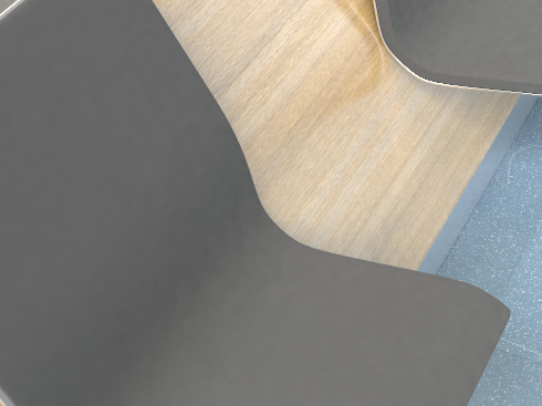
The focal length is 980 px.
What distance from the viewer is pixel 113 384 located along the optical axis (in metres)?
1.31

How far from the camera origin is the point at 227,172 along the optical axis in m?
1.43

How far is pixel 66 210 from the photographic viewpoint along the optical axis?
1222 mm

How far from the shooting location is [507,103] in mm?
2173

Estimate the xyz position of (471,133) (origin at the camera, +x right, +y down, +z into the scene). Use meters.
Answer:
(0.43, -0.15, 2.06)

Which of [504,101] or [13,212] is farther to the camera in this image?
[504,101]

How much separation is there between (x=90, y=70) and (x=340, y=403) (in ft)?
1.76

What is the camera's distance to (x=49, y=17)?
1216 millimetres

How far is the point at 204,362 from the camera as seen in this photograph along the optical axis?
4.60 feet

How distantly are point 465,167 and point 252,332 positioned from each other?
0.79 m

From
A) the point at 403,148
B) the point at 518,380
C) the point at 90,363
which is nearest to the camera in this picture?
the point at 90,363

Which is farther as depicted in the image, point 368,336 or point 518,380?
point 518,380

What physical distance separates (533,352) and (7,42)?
109 cm

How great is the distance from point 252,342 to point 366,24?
672 millimetres

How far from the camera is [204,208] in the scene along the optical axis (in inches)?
55.2

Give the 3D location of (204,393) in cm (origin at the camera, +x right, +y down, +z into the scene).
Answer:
(-9, 26, 137)

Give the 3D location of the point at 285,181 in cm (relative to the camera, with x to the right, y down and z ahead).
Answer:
(3, -3, 162)

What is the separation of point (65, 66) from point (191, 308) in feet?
1.29

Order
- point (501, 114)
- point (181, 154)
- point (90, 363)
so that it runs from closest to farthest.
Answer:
point (90, 363) < point (181, 154) < point (501, 114)

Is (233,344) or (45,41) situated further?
(233,344)

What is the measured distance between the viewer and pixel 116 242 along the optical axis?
1.28 m

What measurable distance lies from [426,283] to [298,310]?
0.19m

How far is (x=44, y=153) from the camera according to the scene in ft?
3.95
